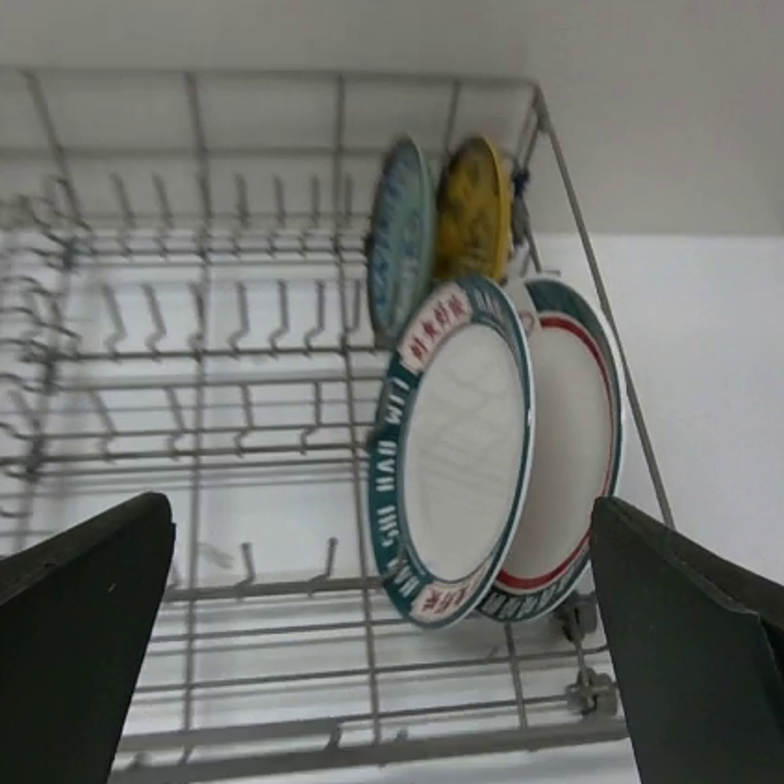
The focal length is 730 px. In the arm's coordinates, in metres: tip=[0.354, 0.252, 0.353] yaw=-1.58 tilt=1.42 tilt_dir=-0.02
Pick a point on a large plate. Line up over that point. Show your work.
Large plate: pixel (453, 430)
Going straight down, the gripper lands at: (363, 745)
Gap right in the image ≈ 0.047 m
Gap up in the image ≈ 0.162 m
Image right, in the arm's axes = (cos(yaw), sin(yaw)) = (cos(-1.58), sin(-1.58)) = (-0.009, -1.000)
Image up, in the arm's axes = (-sin(yaw), cos(yaw)) = (1.000, -0.009)
Move = gap right · image right + gap up · image up = 0.047 · (-0.009, -1.000) + 0.162 · (1.000, -0.009) = (0.162, -0.048) m
Target = tip + move = (0.354, 0.252) + (0.162, -0.048) = (0.516, 0.204) m
Length of the move = √(0.162² + (-0.048)²) = 0.169 m
Lined up to begin with (within 0.02 m)? 0.169 ≥ 0.02, so no
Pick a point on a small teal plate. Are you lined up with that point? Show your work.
Small teal plate: pixel (403, 202)
Going straight down, the gripper lands at: (363, 745)
Gap right in the image ≈ 0.015 m
Gap up in the image ≈ 0.363 m
Image right, in the arm's axes = (cos(yaw), sin(yaw)) = (cos(-1.58), sin(-1.58)) = (-0.009, -1.000)
Image up, in the arm's axes = (-sin(yaw), cos(yaw)) = (1.000, -0.009)
Move = gap right · image right + gap up · image up = 0.015 · (-0.009, -1.000) + 0.363 · (1.000, -0.009) = (0.363, -0.018) m
Target = tip + move = (0.354, 0.252) + (0.363, -0.018) = (0.717, 0.234) m
Length of the move = √(0.363² + (-0.018)²) = 0.363 m
Lined up (within 0.02 m)? 0.363 ≥ 0.02, so no
